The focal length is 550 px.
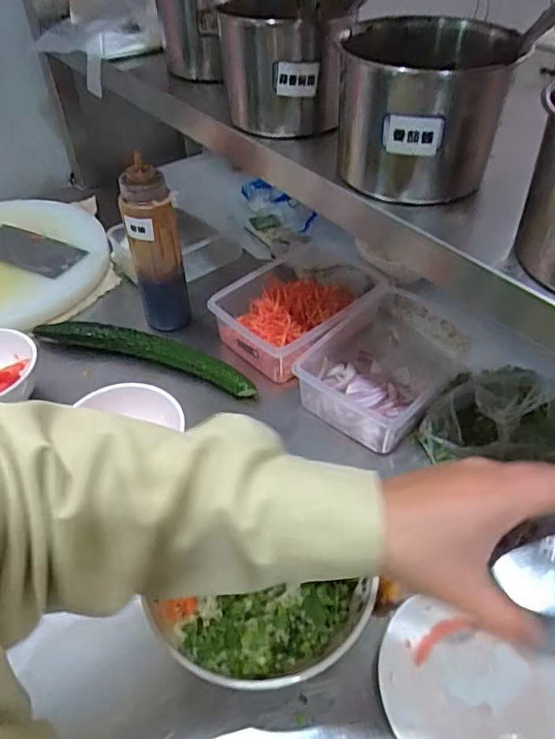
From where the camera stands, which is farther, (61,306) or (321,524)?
(61,306)

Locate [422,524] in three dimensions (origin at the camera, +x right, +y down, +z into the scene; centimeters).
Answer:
(7.8, 8.3, 29.5)

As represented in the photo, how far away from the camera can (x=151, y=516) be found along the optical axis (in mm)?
301

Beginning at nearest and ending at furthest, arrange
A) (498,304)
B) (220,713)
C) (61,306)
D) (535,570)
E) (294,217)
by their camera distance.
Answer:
(535,570) < (220,713) < (498,304) < (61,306) < (294,217)

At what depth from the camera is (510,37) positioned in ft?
1.485

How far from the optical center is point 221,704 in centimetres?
47.0

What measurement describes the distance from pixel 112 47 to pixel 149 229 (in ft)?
1.041

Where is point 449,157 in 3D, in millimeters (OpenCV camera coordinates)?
(146, -180, 465)

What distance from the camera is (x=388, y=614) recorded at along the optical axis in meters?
0.512

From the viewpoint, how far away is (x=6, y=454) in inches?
10.99

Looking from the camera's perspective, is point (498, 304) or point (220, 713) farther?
point (498, 304)

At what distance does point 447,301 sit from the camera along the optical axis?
0.810m

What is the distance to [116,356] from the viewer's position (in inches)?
31.12

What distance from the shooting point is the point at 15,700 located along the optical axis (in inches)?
11.02

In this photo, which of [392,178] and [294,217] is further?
[294,217]

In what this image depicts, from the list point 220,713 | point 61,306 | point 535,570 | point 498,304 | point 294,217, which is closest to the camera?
point 535,570

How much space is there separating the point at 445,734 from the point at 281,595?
0.554ft

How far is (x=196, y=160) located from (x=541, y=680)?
1.117 meters

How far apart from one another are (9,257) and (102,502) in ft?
2.514

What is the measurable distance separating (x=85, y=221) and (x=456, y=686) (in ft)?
3.117

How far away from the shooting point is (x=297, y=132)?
576 millimetres

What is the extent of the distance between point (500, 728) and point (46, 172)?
123.1 centimetres

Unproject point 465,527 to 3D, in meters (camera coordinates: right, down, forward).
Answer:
(0.099, 0.083, 0.290)
